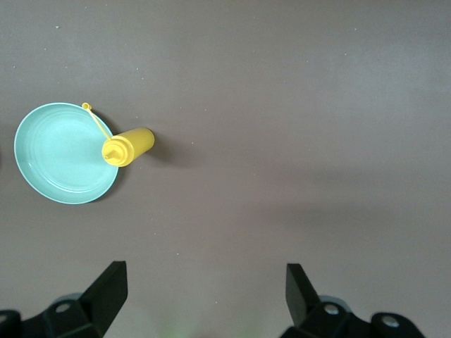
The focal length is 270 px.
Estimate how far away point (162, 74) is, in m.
0.511
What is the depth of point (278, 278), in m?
0.620
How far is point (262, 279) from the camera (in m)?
0.620
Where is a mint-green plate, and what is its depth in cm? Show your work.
Location: (58, 141)
Edge pixels: (32, 111), (94, 199)
Apparent size = √((94 - 32)² + (199 - 111)²) = 108 px
True size ≈ 19.8 cm
Distance = focal length · true size / apparent size = 270 · 19.8 / 108 = 49.5 cm
